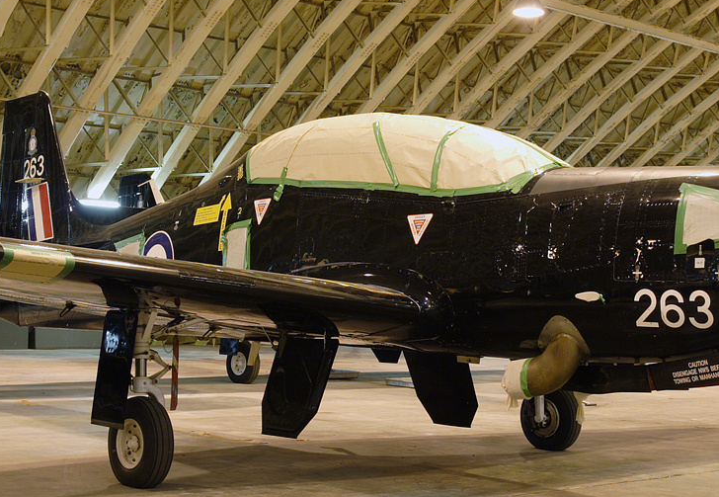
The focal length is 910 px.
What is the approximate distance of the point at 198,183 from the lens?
2595cm

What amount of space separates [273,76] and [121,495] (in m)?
17.7

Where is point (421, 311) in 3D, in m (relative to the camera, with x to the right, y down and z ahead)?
(0.39, 0.40, 5.68)

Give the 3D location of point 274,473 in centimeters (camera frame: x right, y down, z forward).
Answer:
(-55, 146, 585)

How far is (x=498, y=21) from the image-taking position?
21.2 meters

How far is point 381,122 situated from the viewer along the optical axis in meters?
6.43

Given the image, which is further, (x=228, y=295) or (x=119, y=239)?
(x=119, y=239)

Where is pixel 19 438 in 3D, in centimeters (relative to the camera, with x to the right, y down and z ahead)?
(-267, 149, 714)

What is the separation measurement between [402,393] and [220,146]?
14983 mm

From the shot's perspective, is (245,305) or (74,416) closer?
(245,305)

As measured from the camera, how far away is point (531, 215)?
18.2 ft

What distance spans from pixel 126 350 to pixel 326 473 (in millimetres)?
1521

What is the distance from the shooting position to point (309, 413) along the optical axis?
17.9 feet

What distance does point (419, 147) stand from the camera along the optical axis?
6.21 metres

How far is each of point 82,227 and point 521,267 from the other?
5.57 m

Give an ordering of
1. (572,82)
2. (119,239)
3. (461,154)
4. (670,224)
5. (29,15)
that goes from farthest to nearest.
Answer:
(572,82), (29,15), (119,239), (461,154), (670,224)

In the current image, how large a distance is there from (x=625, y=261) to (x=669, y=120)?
97.2ft

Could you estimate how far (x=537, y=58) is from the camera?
87.5 ft

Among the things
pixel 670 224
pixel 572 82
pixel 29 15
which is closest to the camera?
pixel 670 224

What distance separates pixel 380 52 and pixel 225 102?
14.1 feet

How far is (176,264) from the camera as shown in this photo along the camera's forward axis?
509 centimetres

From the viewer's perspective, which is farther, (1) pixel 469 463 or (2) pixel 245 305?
(1) pixel 469 463

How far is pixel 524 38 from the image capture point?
23197 mm
